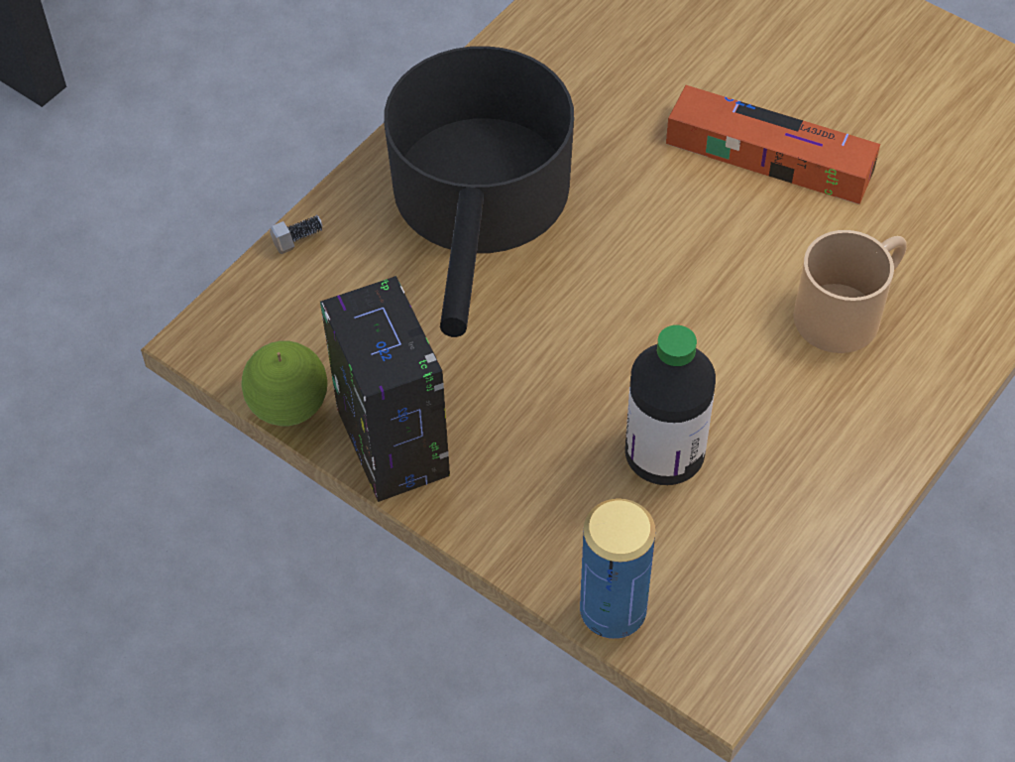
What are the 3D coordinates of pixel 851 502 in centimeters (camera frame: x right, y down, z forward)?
(28.4, 10.0, 150.4)

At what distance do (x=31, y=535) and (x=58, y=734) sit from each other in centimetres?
30.7

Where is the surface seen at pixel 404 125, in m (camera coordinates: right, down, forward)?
(-0.095, -0.237, 1.692)

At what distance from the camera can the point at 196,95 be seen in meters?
2.99

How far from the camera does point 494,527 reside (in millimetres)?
1494

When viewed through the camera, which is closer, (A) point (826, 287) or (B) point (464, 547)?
(B) point (464, 547)

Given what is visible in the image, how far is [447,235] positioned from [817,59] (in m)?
0.43

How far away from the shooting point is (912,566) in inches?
97.75

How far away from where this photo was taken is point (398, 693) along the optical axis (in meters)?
2.38

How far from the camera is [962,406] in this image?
155.6 centimetres

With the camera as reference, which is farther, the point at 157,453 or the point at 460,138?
the point at 157,453

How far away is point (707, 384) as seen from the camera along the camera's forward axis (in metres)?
1.43

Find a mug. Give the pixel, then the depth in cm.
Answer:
(847, 277), 161.6 cm

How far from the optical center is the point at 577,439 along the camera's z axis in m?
1.54

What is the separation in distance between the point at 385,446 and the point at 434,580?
3.461ft

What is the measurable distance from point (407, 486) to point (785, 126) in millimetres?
503

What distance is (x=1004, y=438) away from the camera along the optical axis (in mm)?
2598

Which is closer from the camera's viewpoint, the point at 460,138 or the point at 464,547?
the point at 464,547
